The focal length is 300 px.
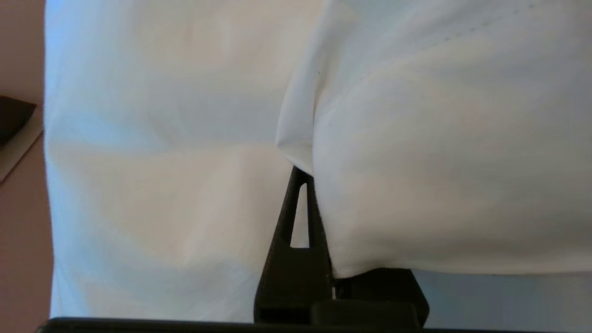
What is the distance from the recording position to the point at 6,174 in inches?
52.10

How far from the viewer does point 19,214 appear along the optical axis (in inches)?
46.01

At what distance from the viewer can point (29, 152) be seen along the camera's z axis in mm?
1511

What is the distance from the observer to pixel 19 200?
4.034 ft

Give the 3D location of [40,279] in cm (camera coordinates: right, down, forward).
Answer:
(-85.4, 36.4, 99.2)

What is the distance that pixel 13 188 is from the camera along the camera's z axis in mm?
1268

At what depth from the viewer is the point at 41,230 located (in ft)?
3.776

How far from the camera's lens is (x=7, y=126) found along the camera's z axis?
1382mm

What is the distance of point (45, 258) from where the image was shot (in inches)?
41.76

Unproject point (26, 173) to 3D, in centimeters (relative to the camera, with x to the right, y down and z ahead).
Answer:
(-125.0, 1.6, 137.3)

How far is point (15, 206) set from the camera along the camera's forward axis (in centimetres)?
119.4

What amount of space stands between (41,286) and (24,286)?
43mm

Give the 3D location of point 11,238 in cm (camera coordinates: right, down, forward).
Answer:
(-102.7, 24.7, 107.2)
